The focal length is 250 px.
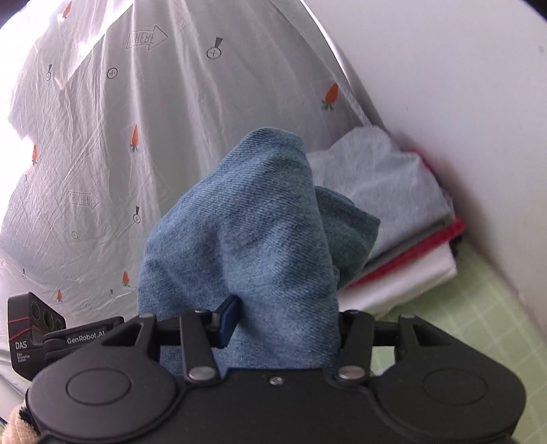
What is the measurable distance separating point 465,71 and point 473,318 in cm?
28.7

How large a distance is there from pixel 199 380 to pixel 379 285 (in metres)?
0.299

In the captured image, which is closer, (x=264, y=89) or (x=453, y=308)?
(x=453, y=308)

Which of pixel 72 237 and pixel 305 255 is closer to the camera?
pixel 305 255

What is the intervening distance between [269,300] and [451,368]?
7.5 cm

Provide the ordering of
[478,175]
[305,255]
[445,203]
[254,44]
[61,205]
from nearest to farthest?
1. [305,255]
2. [478,175]
3. [445,203]
4. [254,44]
5. [61,205]

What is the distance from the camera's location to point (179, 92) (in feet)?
1.505

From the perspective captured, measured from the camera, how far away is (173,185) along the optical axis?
57.8cm

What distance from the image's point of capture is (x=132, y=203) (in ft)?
2.013

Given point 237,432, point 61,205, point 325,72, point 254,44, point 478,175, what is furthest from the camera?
point 61,205

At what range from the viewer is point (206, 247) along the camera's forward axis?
0.399 ft

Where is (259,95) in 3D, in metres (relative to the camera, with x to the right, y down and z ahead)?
(-0.039, -0.286, 0.460)

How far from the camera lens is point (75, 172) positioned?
1.816 feet

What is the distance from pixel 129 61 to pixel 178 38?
0.471 ft

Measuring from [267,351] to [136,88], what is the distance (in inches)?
23.98

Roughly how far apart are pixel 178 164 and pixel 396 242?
19.45 inches

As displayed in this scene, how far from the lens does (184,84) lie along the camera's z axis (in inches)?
17.59

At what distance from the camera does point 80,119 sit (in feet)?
1.574

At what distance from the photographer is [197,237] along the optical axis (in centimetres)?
12.2

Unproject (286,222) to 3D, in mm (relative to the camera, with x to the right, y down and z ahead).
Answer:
(3, -6, 103)

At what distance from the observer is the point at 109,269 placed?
738 millimetres

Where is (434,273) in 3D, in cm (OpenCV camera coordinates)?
(19.7, 4.7, 27.9)

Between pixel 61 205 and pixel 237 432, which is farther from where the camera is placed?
pixel 61 205
